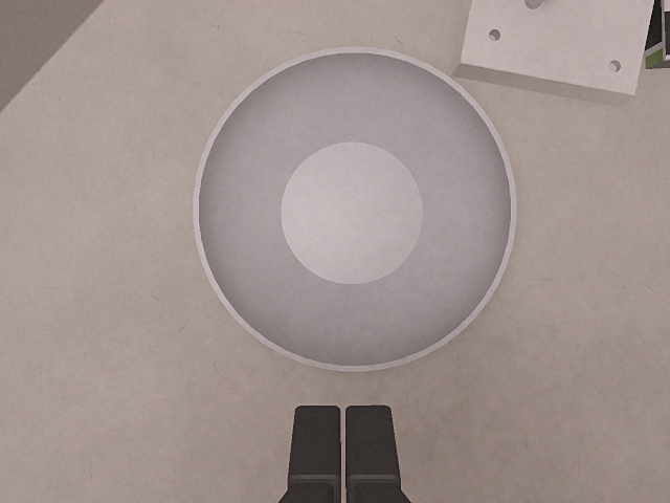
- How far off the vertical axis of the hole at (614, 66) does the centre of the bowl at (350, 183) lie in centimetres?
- 14.7cm
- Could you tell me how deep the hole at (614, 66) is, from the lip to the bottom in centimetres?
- 0.5cm
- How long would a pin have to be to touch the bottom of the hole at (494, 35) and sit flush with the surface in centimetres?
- 0.8cm
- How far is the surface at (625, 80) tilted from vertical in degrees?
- 90°
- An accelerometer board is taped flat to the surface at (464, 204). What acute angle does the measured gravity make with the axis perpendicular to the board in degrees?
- 46°
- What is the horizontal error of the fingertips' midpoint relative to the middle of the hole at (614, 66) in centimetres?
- 18.5cm
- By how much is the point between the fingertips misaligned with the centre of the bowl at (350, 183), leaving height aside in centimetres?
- 5.6cm
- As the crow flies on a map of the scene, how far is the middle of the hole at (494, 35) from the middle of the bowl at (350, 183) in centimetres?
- 11.1cm
